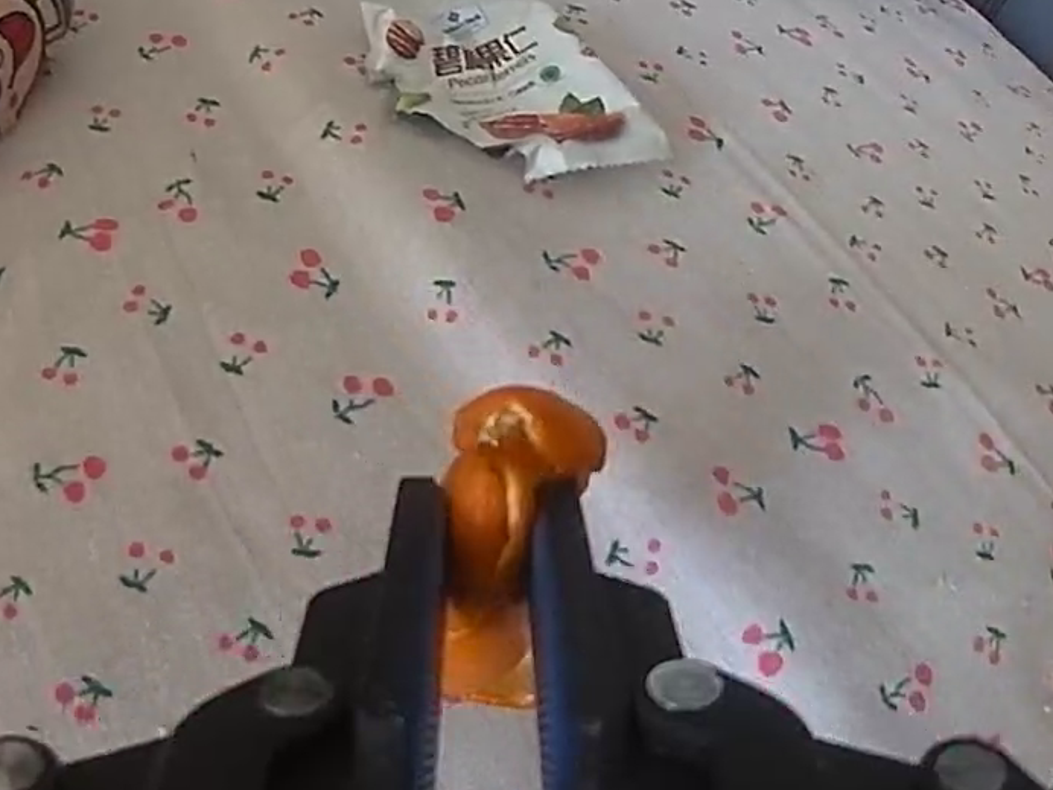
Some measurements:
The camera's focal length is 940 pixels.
Query: Suppose we store range-from-camera for the snack wrapper and the orange peel. Which gets the maximum of the two ranges, the snack wrapper or the orange peel? Return JSON.
Result: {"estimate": "the snack wrapper"}
Query: In image coordinates where y increases downward, which object has the bigger y value: the orange peel or the snack wrapper? Return JSON.
Result: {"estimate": "the orange peel"}
Query: If a function returns true when its first argument is nearer the camera, does `check(the orange peel, the snack wrapper)` return true? Return JSON.
Result: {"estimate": "yes"}
